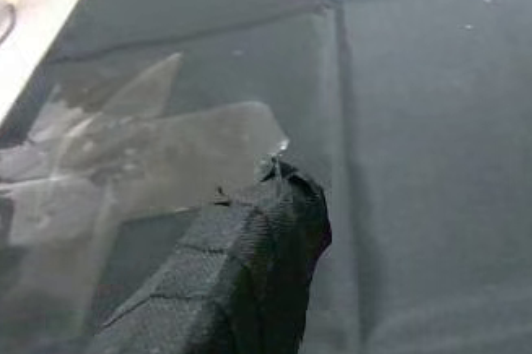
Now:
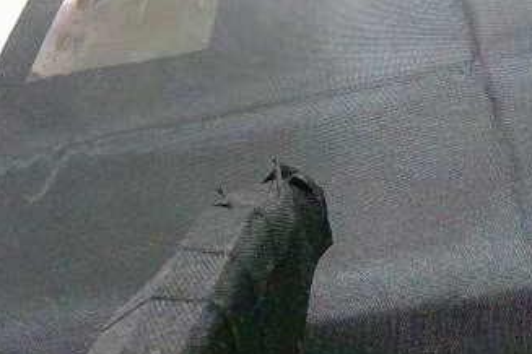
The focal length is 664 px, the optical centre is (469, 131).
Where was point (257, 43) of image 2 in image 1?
hidden
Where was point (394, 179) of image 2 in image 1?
out of view
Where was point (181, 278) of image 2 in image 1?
on the gripper
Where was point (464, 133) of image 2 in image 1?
out of view
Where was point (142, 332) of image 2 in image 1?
on the gripper
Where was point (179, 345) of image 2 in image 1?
on the gripper
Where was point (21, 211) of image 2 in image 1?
out of view
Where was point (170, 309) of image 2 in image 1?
on the gripper
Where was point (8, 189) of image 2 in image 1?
out of view
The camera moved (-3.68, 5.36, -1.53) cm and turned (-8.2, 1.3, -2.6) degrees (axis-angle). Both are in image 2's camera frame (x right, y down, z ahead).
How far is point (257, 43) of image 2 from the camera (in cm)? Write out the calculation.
In image 1: hidden, so can't triangulate
Estimated depth ≈ 21.4 cm
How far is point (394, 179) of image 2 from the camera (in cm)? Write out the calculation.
In image 1: out of view, so can't triangulate
Estimated depth ≈ 17.1 cm
